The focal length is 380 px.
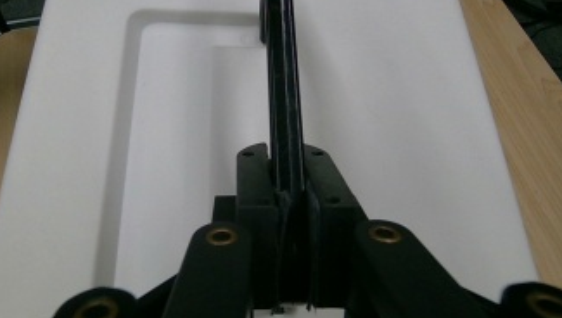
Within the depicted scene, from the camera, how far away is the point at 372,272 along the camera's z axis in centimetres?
6.3

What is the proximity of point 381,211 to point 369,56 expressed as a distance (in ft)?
0.250

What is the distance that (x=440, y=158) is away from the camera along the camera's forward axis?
15.7 centimetres

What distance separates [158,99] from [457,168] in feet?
0.410

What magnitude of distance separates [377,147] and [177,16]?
10.8cm

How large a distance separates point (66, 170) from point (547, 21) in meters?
1.686

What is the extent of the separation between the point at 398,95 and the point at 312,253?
11.1 centimetres

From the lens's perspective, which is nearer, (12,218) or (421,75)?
(12,218)

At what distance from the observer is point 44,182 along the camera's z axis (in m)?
0.121

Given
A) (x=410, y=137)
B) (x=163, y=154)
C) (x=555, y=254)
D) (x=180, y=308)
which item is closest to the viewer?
(x=180, y=308)

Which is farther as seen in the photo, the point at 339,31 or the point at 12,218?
the point at 339,31

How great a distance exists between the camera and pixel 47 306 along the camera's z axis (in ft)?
0.327

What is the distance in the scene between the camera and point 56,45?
15.2 cm

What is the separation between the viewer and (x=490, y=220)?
143 mm

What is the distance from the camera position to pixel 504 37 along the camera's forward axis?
17.78 inches

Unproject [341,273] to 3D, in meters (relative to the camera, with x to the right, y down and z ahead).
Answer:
(0.012, 0.023, 0.078)

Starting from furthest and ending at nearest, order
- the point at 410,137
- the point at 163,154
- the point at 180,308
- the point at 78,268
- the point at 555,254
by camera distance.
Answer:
1. the point at 555,254
2. the point at 410,137
3. the point at 163,154
4. the point at 78,268
5. the point at 180,308

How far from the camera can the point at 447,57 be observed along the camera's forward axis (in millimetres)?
181

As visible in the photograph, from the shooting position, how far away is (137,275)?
114 millimetres

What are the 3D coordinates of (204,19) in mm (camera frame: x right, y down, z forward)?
(-36, -65, 172)

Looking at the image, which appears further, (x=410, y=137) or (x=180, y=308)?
(x=410, y=137)

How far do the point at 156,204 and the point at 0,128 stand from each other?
31.7cm

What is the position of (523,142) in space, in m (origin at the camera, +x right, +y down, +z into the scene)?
(0.241, -0.017, 0.397)
